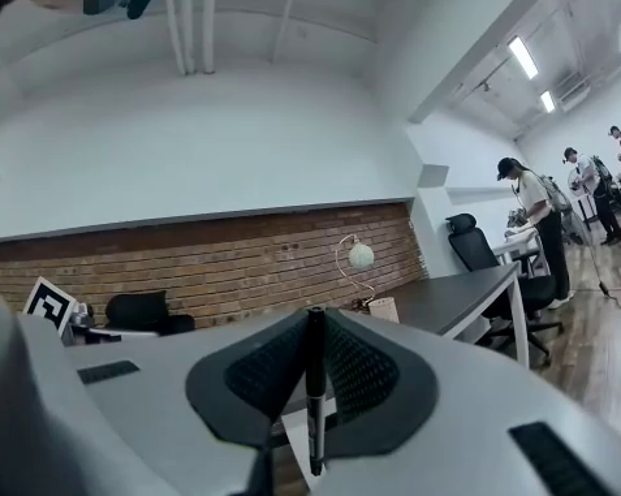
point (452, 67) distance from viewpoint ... 0.90 metres
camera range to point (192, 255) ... 1.10 metres
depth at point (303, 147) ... 1.35 metres
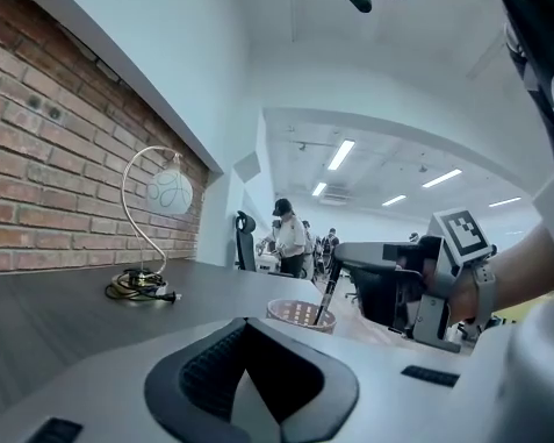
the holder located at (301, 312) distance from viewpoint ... 0.24 metres
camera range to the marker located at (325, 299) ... 0.22 metres
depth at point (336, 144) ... 3.56 metres
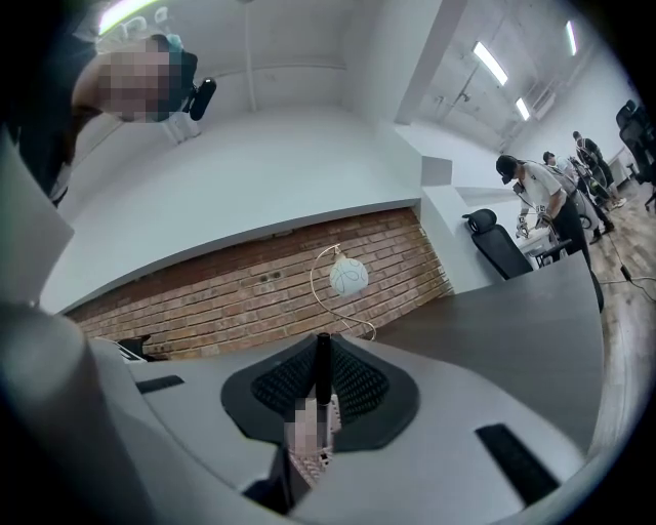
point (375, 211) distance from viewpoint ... 1.00 metres
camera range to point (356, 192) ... 0.93 metres
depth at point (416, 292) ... 0.87 metres
